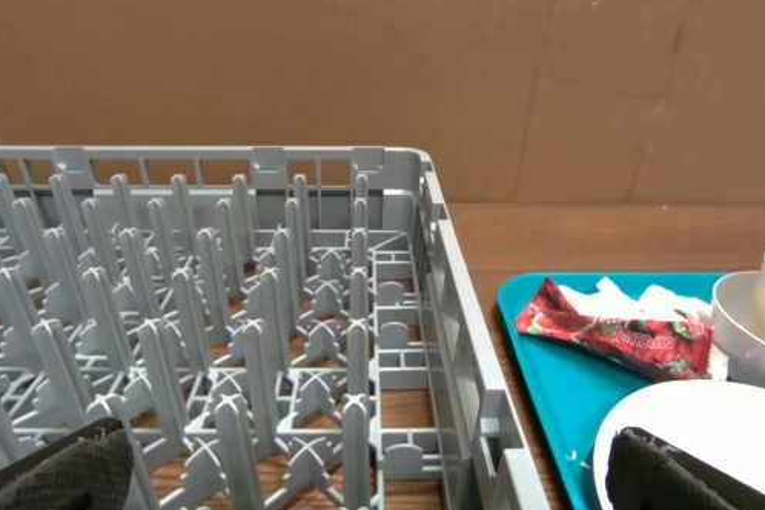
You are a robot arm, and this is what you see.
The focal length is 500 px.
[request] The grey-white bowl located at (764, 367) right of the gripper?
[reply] yes
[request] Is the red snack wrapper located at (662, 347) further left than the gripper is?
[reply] no
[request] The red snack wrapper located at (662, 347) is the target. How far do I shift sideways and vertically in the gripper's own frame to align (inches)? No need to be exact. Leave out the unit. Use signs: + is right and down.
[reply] [8, 5]
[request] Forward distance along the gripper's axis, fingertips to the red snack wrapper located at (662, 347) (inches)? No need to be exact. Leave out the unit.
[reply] 8
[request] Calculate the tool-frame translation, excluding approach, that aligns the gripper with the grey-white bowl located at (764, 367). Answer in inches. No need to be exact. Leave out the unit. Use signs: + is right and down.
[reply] [10, 5]
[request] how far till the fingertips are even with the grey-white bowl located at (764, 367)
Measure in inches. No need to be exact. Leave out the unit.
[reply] 7
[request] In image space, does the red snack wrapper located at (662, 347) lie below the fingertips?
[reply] no
